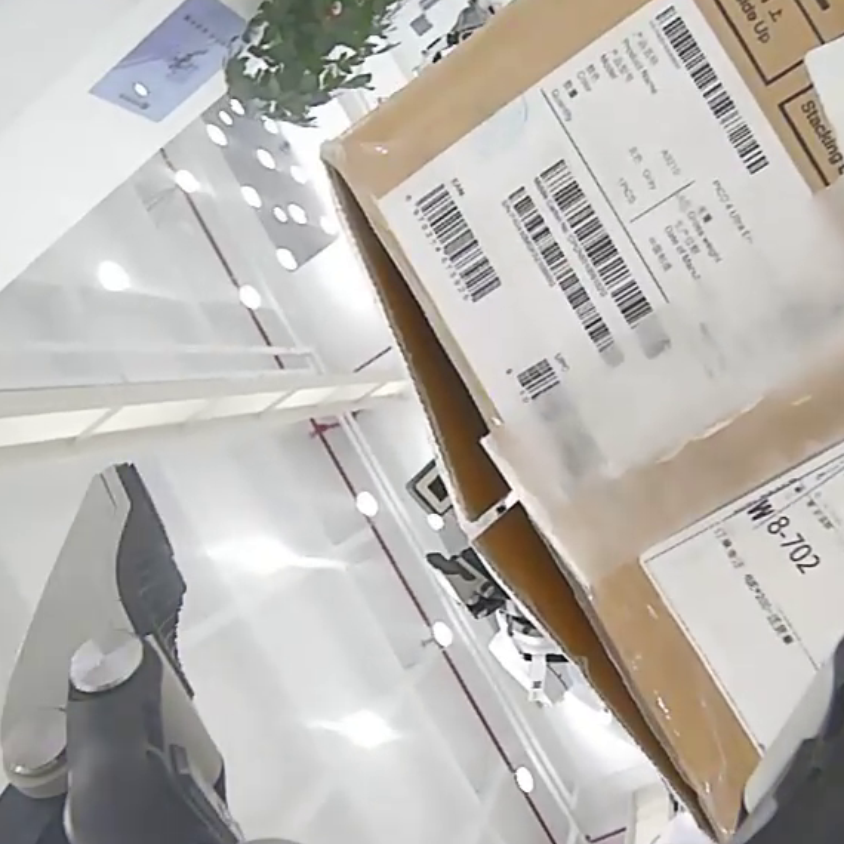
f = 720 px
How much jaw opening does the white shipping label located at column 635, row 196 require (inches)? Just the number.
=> 3.9
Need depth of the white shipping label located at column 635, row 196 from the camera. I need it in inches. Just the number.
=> 7.4
